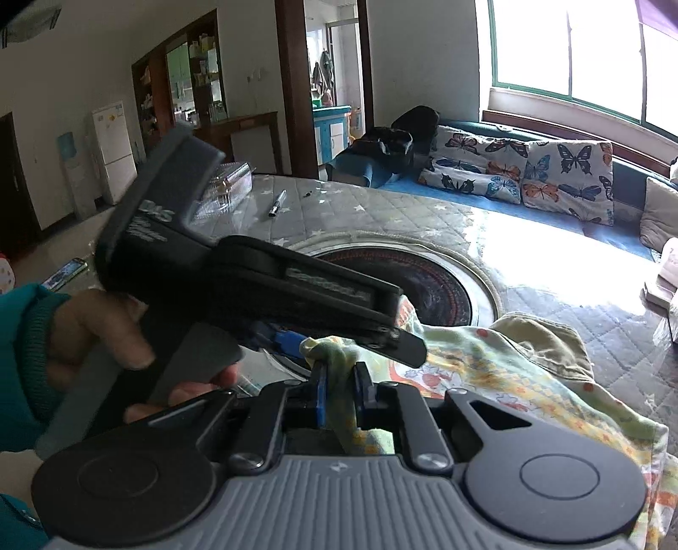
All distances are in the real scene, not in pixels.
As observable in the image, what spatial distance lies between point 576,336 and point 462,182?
1.531 meters

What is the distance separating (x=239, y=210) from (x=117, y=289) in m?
0.516

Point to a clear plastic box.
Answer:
(229, 186)

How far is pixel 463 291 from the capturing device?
0.346 meters

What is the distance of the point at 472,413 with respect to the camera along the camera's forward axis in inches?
2.85

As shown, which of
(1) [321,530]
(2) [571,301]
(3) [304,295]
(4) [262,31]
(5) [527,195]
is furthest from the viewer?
(4) [262,31]

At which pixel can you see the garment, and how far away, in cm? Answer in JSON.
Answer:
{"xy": [487, 372], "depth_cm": 21.9}

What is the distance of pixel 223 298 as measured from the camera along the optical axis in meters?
0.131

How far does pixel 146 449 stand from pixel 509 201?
5.827 ft

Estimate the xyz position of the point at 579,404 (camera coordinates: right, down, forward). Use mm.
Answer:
(185, 86, 178)

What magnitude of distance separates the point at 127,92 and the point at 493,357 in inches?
214.46

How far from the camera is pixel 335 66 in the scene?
3.489 m

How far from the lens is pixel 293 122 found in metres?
2.463

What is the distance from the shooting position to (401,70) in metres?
1.743

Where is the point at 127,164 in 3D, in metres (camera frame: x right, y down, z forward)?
(-2.982, -1.818, 3.432)

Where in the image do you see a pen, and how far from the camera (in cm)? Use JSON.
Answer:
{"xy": [276, 203], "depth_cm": 58.4}

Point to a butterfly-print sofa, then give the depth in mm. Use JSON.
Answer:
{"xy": [530, 174], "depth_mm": 1450}

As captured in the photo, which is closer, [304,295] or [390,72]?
[304,295]

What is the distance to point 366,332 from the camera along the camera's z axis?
0.136 metres

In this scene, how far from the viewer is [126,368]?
0.120m

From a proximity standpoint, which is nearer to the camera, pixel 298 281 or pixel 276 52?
pixel 298 281
